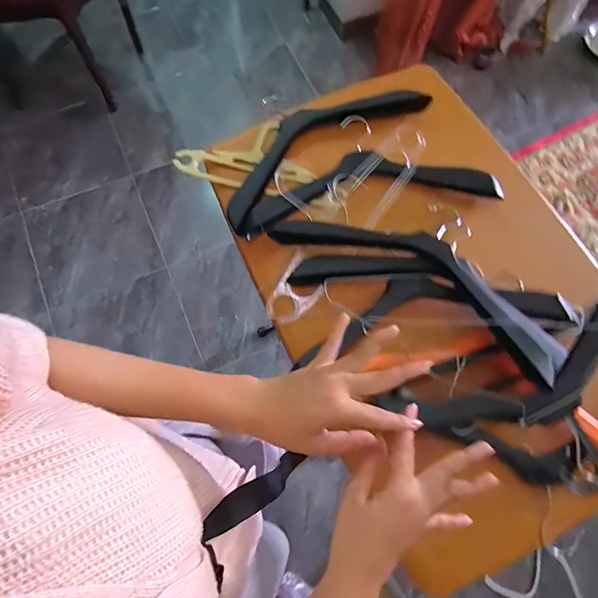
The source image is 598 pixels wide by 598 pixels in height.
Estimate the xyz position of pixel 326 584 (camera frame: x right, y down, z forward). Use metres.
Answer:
(0.021, 0.220, 0.306)

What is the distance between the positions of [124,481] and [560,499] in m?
0.551

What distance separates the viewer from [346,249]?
0.593 m

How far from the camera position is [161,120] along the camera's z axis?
64.67 inches

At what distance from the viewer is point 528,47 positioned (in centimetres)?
191.6

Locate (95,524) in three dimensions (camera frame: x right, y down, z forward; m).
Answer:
(-0.087, 0.096, 0.169)

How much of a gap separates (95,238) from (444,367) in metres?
1.315

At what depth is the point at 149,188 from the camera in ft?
4.883

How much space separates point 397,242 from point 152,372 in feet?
1.279

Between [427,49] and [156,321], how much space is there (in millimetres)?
1507

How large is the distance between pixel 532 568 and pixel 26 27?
2756 millimetres

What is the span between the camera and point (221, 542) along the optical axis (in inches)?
12.68

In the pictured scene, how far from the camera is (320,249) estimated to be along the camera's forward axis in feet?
1.950

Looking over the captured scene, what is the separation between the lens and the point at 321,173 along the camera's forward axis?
66.5 centimetres

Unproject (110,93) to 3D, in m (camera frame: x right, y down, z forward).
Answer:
(-0.744, -0.811, 1.564)

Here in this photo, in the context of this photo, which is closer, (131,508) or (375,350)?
(131,508)

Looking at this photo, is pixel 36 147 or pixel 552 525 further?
pixel 36 147

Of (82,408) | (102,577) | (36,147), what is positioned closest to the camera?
(102,577)

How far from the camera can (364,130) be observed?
0.675 metres

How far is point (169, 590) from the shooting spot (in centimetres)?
18.1

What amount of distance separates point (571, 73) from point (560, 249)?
6.321ft

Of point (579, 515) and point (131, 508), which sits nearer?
point (131, 508)

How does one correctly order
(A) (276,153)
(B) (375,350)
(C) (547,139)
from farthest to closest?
1. (C) (547,139)
2. (A) (276,153)
3. (B) (375,350)
